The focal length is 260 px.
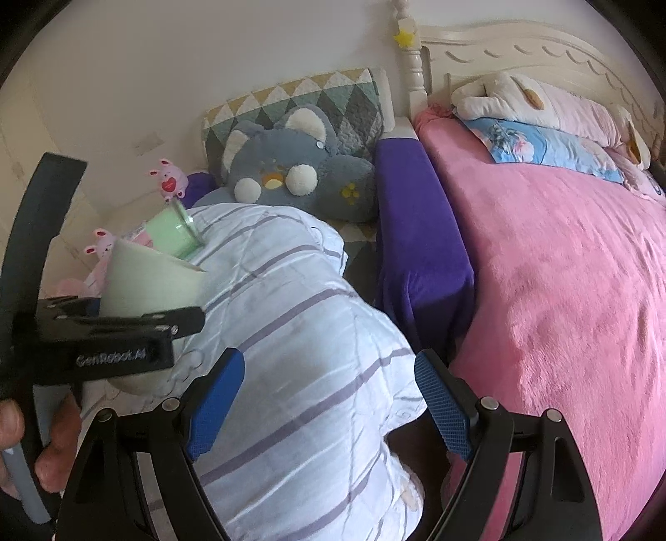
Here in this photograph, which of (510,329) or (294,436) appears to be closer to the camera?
(294,436)

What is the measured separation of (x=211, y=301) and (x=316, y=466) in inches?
6.28

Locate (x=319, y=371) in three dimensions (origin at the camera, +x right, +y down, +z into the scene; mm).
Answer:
(-5, 54, 154)

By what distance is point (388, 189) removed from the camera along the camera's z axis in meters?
0.495

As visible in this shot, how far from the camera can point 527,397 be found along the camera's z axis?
0.225m

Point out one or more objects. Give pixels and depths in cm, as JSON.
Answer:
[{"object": "quilt", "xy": [300, 333], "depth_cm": 17.2}]

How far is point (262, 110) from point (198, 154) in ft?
1.080

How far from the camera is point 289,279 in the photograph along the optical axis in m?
0.206

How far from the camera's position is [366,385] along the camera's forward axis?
15.9 centimetres

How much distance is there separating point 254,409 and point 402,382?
139 millimetres

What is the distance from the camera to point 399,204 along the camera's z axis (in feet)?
1.497

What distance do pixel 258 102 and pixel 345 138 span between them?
34.7 cm

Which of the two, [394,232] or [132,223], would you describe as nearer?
[394,232]

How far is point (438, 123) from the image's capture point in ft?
2.248

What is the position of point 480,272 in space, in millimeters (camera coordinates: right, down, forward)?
(248, -21, 364)

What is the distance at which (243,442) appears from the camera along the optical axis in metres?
0.130

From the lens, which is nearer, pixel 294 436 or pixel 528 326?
pixel 294 436

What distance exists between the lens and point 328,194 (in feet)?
2.164
